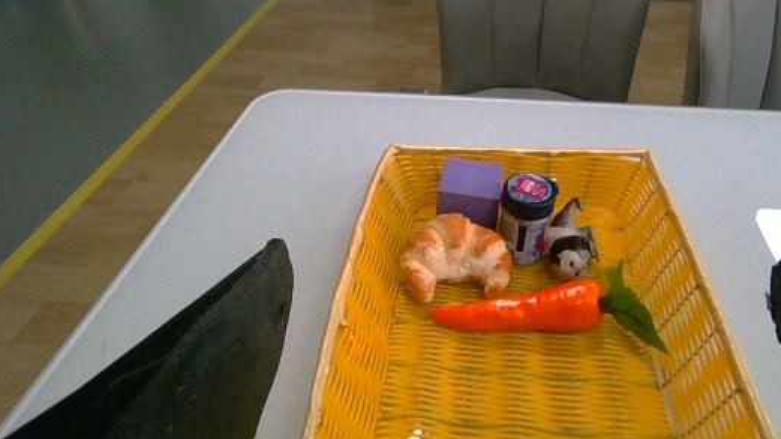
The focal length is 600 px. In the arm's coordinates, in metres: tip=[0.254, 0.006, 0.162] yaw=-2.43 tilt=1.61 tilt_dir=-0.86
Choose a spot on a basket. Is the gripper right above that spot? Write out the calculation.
Basket: at (420, 405)
Going straight down, the gripper lands: below the picture
Error right in the picture: about -0.035 m
Error up in the picture: about 0.219 m
Picture right, in the arm's axes = (cos(yaw), sin(yaw)) = (cos(-2.43), sin(-2.43)) = (-0.757, -0.653)
Picture up, in the arm's axes = (-sin(yaw), cos(yaw)) = (0.653, -0.757)
Move = error right * picture right + error up * picture up = -0.035 * (-0.757, -0.653) + 0.219 * (0.653, -0.757) = (0.170, -0.143) m
Goal = tip + move = (0.254, 0.006) + (0.170, -0.143) = (0.424, -0.137) m
Distance to move = sqrt(0.170^2 + (-0.143)^2) = 0.222 m
Lined up (within 0.02 m)? 0.222 >= 0.02, so no
